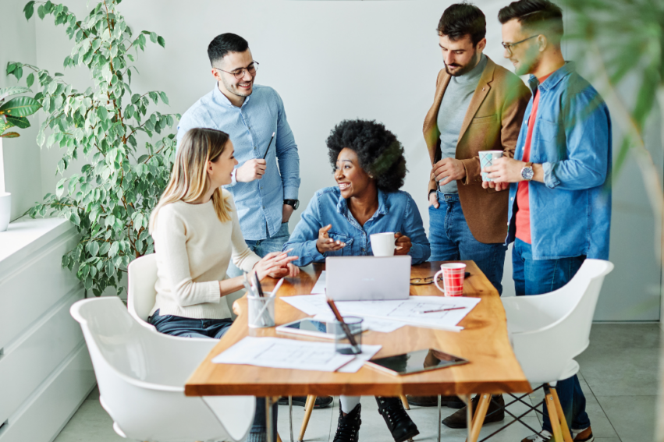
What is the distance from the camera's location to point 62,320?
3.43 metres

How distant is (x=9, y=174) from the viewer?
3563 mm

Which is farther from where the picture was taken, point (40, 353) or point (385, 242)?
point (40, 353)

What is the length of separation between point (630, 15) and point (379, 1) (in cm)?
373

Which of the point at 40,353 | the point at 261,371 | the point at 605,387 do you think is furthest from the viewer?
the point at 605,387

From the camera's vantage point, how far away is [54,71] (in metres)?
4.01

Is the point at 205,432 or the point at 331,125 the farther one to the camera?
the point at 331,125

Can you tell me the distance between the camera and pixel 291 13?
13.6 feet

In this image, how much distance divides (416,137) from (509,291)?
3.81 ft

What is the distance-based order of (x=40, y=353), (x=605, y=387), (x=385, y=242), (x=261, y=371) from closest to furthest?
1. (x=261, y=371)
2. (x=385, y=242)
3. (x=40, y=353)
4. (x=605, y=387)

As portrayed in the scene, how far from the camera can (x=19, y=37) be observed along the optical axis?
12.3ft

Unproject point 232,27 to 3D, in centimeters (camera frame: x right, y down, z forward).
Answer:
(-57, -110, 415)

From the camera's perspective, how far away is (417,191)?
14.0 feet

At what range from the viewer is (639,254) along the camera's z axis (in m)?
4.70

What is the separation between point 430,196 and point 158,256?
51.0 inches

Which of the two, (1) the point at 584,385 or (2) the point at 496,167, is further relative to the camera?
(1) the point at 584,385

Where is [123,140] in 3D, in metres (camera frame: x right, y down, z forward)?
(-1.04, -0.40, 3.64)

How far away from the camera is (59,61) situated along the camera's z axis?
4.02 m

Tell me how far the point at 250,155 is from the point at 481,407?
5.62 feet

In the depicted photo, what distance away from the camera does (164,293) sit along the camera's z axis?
2775 mm

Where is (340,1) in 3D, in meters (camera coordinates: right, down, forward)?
(0.05, -1.24, 4.13)

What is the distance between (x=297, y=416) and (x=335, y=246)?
1.06 m

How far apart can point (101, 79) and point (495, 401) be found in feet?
7.94
